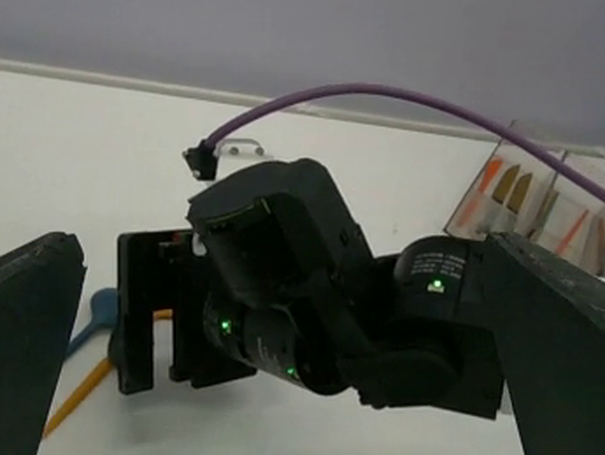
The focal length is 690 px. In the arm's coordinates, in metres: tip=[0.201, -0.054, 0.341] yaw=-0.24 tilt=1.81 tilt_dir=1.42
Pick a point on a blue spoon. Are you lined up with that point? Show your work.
Blue spoon: pixel (104, 301)
Spot straight below the gripper: below the image
Offset right in the image ≈ -0.047 m
Offset up in the image ≈ 0.257 m
Image right, in the arm's axes = (cos(yaw), sin(yaw)) = (cos(-0.24), sin(-0.24)) = (0.971, -0.238)
Image up, in the arm's axes = (-sin(yaw), cos(yaw)) = (0.238, 0.971)
Move = offset right * image right + offset up * image up = -0.047 * (0.971, -0.238) + 0.257 * (0.238, 0.971) = (0.016, 0.261) m
Goal = tip + move = (0.201, -0.054) + (0.016, 0.261) = (0.217, 0.207) m
Length of the move = sqrt(0.016^2 + 0.261^2) = 0.261 m
Lined up (within 0.02 m)? 0.261 >= 0.02, so no
